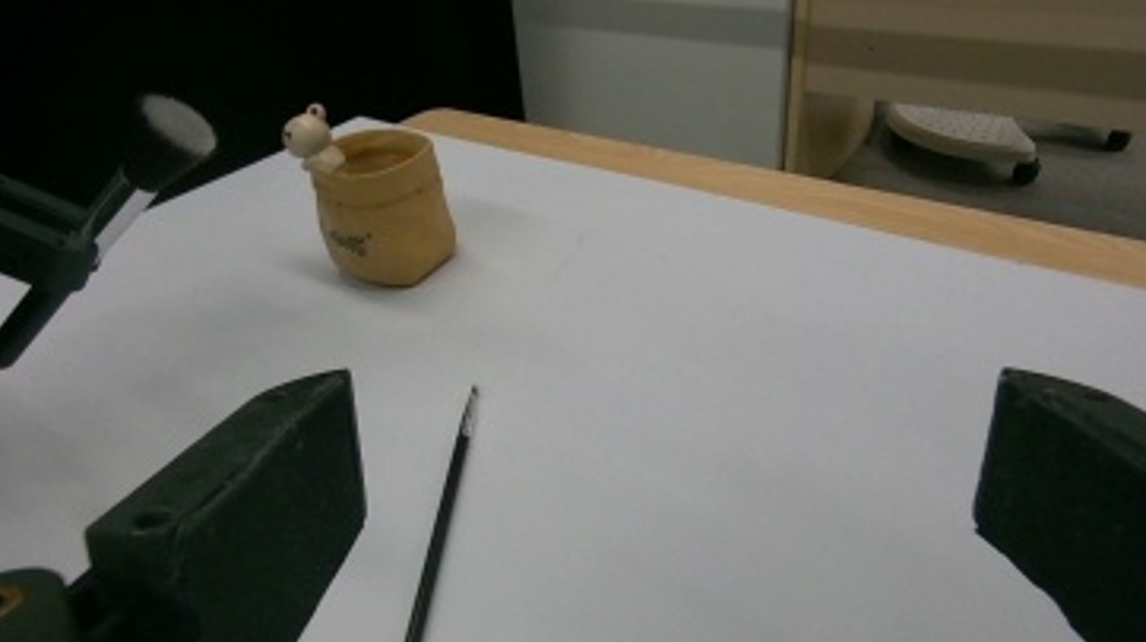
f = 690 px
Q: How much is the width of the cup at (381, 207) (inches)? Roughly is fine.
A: That'd be about 3 in.
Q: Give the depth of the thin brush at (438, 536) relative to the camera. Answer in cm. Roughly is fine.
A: Maybe 27 cm.
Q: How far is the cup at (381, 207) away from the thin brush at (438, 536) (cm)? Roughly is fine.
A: Roughly 21 cm.
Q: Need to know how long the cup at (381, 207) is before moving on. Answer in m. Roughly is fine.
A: Roughly 0.10 m.
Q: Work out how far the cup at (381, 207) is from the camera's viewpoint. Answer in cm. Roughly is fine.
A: 40 cm or so.
